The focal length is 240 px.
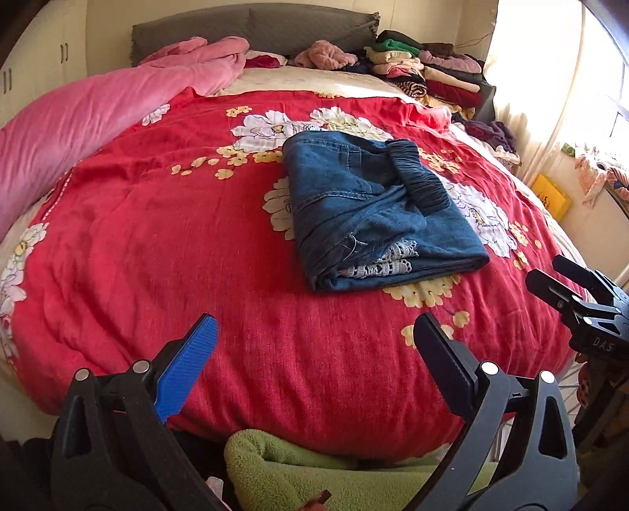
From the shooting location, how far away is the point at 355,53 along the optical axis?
1.451m

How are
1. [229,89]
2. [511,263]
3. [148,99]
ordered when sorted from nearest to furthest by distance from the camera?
1. [511,263]
2. [148,99]
3. [229,89]

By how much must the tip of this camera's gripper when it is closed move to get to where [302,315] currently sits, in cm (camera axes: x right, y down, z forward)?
(-0.8, 1.0, 3.4)

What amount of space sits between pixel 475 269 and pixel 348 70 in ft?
5.573

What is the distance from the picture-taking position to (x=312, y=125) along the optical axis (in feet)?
1.221

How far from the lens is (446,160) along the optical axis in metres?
0.398

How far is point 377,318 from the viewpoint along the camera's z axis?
170mm

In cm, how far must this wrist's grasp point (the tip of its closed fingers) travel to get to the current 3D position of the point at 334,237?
5.1

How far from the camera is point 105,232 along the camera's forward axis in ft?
0.586

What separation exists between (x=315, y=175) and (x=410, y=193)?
82mm

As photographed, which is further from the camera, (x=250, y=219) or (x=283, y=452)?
(x=250, y=219)

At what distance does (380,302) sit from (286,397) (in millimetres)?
98

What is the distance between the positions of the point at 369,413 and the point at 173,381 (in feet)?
0.419

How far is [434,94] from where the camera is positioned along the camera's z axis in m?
1.344

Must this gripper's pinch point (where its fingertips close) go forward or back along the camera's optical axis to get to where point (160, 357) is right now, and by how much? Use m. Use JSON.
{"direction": "back", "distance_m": 0.061}

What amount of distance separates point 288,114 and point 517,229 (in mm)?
436

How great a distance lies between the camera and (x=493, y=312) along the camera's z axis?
17.7 cm

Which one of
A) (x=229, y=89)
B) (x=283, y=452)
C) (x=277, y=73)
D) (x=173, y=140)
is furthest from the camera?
(x=277, y=73)

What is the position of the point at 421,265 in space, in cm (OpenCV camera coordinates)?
(8.9, 1.2, 18.6)

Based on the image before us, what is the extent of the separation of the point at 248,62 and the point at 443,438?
1.903 metres

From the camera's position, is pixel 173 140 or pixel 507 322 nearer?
pixel 507 322

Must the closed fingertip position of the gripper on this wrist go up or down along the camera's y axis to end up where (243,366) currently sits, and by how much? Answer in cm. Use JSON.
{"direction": "down", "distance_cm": 4.0}

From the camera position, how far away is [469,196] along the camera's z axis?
0.292m

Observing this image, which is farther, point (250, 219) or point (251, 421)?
point (250, 219)

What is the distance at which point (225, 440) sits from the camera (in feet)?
0.378

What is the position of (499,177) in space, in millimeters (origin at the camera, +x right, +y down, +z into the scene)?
(365, -145, 358)

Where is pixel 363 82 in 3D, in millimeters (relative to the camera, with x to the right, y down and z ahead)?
(281, -946, 1100)
